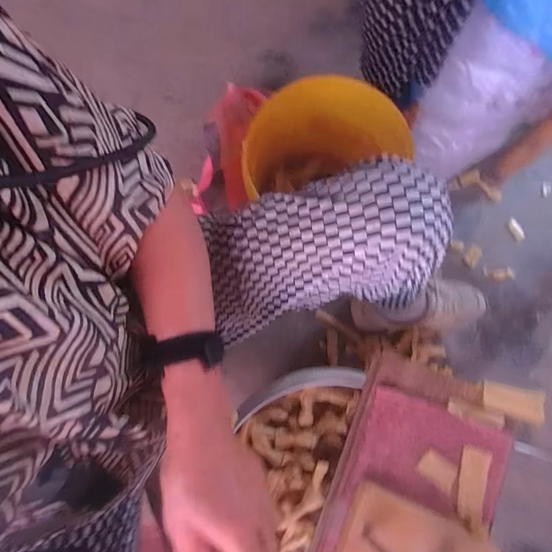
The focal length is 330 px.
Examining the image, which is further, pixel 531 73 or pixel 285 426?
pixel 531 73

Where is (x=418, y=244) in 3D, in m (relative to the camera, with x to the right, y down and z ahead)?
(0.118, -0.026, 0.281)

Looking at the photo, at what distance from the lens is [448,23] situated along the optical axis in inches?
18.43

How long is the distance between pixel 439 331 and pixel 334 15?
0.78 m

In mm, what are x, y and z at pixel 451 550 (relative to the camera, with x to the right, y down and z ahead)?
(164, 257, 308)

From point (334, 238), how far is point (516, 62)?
0.49 meters

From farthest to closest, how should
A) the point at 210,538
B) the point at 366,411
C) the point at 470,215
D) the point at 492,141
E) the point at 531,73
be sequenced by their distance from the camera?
1. the point at 470,215
2. the point at 492,141
3. the point at 531,73
4. the point at 366,411
5. the point at 210,538

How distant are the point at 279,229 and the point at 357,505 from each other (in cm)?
29.2

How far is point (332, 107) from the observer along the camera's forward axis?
58.7 centimetres

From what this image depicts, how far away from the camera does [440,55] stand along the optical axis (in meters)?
0.51

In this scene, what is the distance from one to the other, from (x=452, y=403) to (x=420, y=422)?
0.131ft

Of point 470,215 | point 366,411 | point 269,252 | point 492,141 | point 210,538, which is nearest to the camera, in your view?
point 210,538

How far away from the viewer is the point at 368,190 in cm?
28.8

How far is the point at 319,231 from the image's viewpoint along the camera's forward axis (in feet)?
1.00

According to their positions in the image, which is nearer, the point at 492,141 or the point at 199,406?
the point at 199,406

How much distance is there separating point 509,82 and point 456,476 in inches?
23.18

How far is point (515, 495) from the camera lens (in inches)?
25.82

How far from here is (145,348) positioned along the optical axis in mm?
317

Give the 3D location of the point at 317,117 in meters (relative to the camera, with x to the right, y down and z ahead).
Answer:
(0.074, -0.283, 0.607)

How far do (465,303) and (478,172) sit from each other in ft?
0.98

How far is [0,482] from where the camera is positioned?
0.593 ft

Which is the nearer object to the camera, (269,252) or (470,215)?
(269,252)

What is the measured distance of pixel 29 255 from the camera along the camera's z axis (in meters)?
0.17
